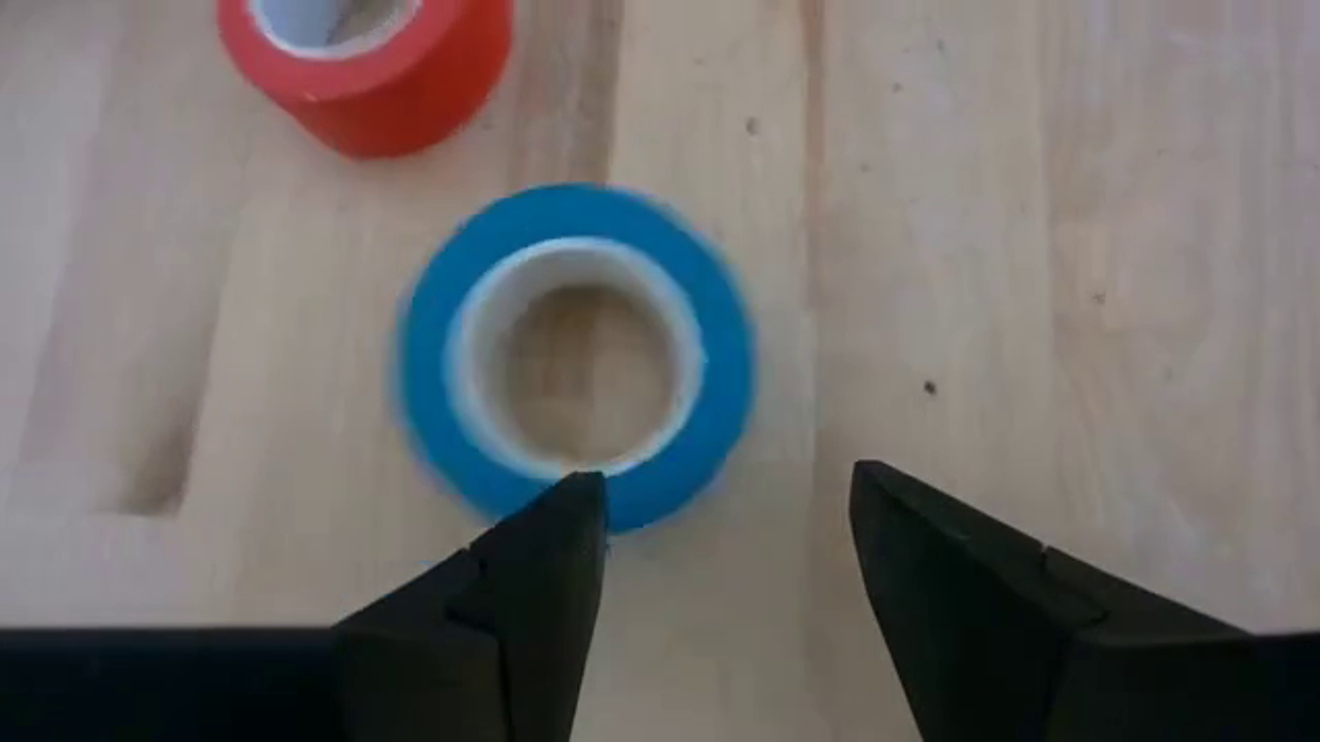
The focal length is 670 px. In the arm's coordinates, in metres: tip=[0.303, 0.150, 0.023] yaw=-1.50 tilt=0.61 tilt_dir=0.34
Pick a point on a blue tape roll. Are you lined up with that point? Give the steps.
Blue tape roll: pixel (557, 213)
Where the gripper would land if it went straight down: (741, 496)
Error right in the picture ≈ -0.030 m
Error up in the picture ≈ 0.051 m
Picture right, in the arm's axes = (cos(yaw), sin(yaw)) = (cos(-1.50), sin(-1.50)) = (0.071, -0.997)
Picture up, in the arm's axes = (-sin(yaw), cos(yaw)) = (0.997, 0.071)
Move = error right × picture right + error up × picture up = -0.030 × (0.071, -0.997) + 0.051 × (0.997, 0.071) = (0.049, 0.034) m
New position = tip + move = (0.303, 0.150) + (0.049, 0.034) = (0.352, 0.184) m
Distance to move = √(0.049² + 0.034²) = 0.060 m
Lined up (within 0.02 m)? 0.060 ≥ 0.02, so no
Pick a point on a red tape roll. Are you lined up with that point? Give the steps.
Red tape roll: pixel (382, 91)
Where the gripper would land if it went straight down: (741, 496)
Error right in the picture ≈ -0.072 m
Error up in the picture ≈ 0.084 m
Picture right, in the arm's axes = (cos(yaw), sin(yaw)) = (cos(-1.50), sin(-1.50)) = (0.071, -0.997)
Picture up, in the arm's axes = (-sin(yaw), cos(yaw)) = (0.997, 0.071)
Move = error right × picture right + error up × picture up = -0.072 × (0.071, -0.997) + 0.084 × (0.997, 0.071) = (0.079, 0.078) m
New position = tip + move = (0.303, 0.150) + (0.079, 0.078) = (0.382, 0.228) m
Distance to move = √(0.079² + 0.078²) = 0.111 m
Lined up (within 0.02 m)? 0.111 ≥ 0.02, so no
